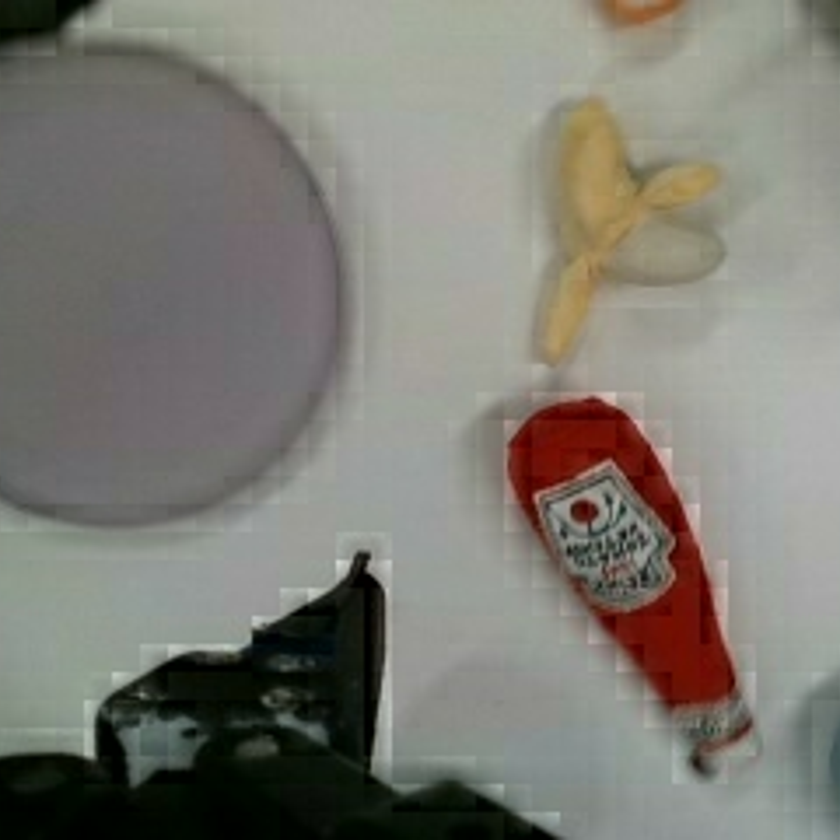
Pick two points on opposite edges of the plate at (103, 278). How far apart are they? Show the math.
True size ≈ 23.1 cm
Edge pixels: (106, 47), (106, 523)
Size in pixels = 523 − 47 = 476 px
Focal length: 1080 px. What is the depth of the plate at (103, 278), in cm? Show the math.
Depth = focal length × true size / size in pixels = 1080 × 23.1 / 476 = 52.4 cm
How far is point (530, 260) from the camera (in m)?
0.550
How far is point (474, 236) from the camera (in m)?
0.545
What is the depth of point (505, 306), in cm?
55.3
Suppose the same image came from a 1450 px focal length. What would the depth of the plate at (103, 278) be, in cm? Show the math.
Depth = focal length × true size / size in pixels = 1450 × 23.1 / 476 = 70.4 cm
